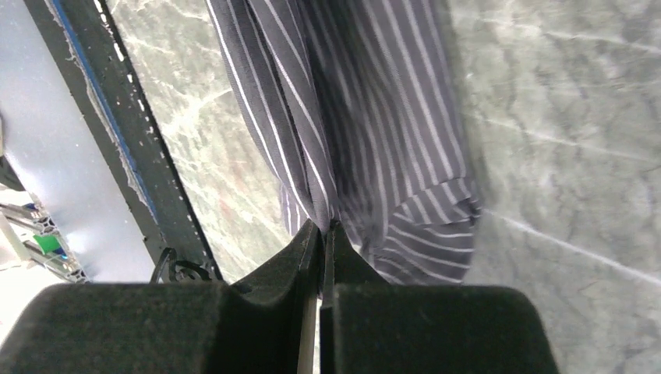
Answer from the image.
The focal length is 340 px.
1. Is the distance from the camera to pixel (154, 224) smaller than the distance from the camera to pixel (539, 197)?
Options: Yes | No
No
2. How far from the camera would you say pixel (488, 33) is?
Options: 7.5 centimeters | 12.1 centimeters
12.1 centimeters
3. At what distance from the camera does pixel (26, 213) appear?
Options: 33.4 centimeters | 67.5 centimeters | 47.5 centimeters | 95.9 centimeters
67.5 centimeters
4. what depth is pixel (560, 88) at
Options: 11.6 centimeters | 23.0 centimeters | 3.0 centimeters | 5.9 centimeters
11.6 centimeters
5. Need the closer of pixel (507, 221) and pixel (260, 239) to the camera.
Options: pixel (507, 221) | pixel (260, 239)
pixel (507, 221)
